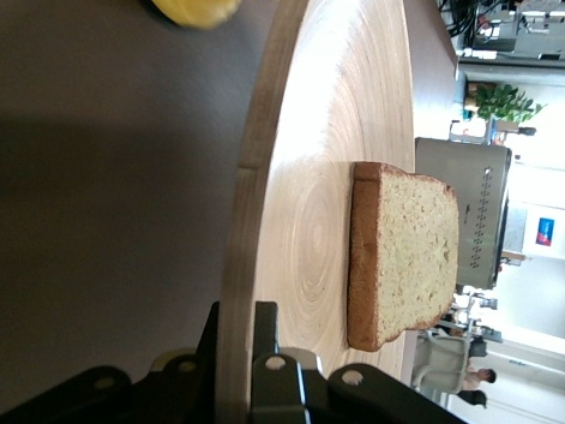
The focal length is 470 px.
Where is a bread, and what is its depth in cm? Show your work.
Position in the image: (401, 257)
Edge pixels: (399, 335), (407, 172)
Span in pixels = sqrt((407 - 399)^2 + (335 - 172)^2) = 163 px
Actual span ≈ 10.5 cm
Distance = focal length * actual span / span in pixels = 470 * 10.5 / 163 = 30.3 cm
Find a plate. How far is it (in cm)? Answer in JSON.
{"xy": [329, 100], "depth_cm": 23.9}
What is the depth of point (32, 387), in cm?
19.0
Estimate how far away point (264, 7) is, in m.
0.32
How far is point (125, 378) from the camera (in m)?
0.11
